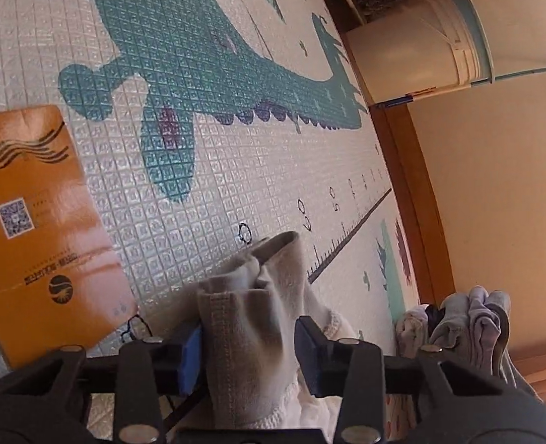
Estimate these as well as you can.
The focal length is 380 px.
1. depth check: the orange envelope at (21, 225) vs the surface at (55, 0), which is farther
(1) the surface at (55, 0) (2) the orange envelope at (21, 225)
1
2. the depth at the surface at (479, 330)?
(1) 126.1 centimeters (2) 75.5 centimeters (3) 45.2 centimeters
3
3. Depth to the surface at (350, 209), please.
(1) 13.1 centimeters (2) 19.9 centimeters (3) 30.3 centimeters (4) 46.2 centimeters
4
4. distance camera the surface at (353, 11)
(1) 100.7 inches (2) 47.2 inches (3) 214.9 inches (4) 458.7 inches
2
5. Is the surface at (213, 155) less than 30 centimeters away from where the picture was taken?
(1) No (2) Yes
2
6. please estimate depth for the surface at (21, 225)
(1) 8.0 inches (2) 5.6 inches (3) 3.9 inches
3
